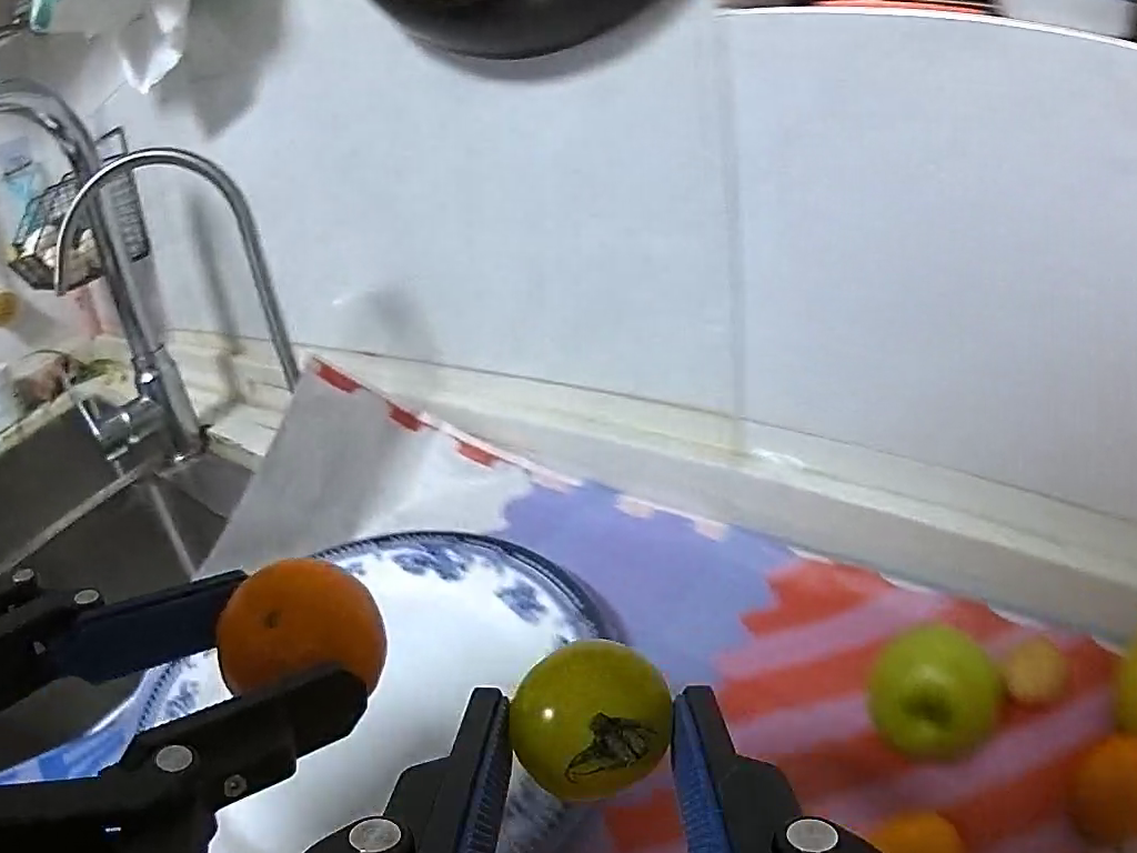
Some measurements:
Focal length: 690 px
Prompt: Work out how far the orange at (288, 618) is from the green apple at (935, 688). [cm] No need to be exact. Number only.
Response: 20

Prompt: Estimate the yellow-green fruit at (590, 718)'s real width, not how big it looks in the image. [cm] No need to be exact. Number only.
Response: 3

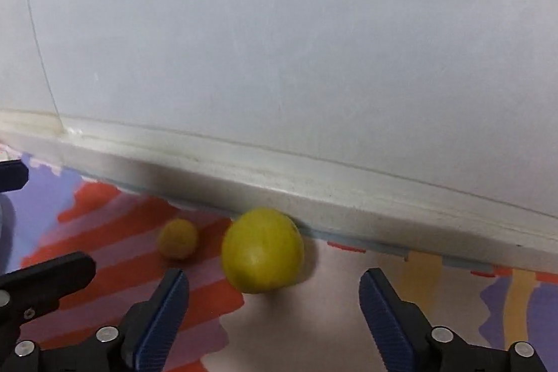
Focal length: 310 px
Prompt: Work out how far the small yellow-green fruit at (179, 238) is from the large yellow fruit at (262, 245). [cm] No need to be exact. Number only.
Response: 6

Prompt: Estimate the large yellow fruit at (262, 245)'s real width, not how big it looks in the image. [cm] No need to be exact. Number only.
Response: 5

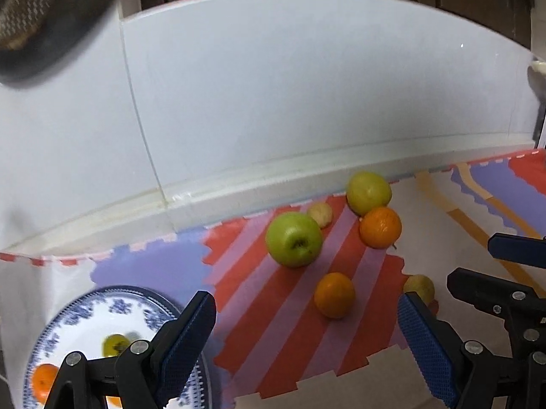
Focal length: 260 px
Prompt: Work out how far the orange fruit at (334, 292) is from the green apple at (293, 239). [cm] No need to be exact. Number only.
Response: 6

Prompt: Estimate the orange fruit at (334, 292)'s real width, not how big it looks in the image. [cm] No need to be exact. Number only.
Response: 3

